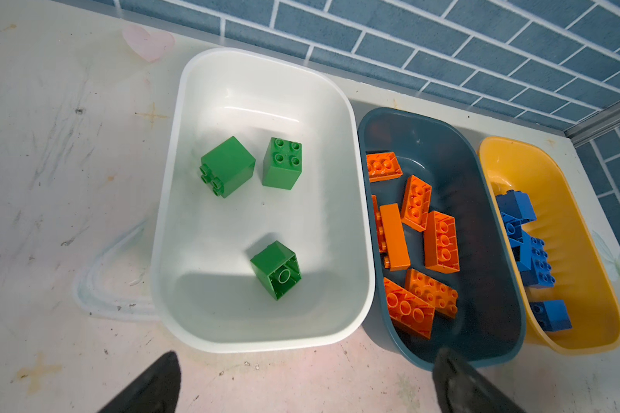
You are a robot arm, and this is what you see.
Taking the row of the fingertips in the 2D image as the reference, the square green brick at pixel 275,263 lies above it.
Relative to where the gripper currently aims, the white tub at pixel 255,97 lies 53 mm left and 62 mm up.
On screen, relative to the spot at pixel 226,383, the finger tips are higher.
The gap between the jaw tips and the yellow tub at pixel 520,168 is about 444 mm.
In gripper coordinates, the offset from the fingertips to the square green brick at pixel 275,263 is 24 mm left, 53 mm down and 122 mm forward.
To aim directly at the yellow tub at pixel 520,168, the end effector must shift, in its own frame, down.
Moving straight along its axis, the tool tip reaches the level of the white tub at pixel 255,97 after 252 mm.
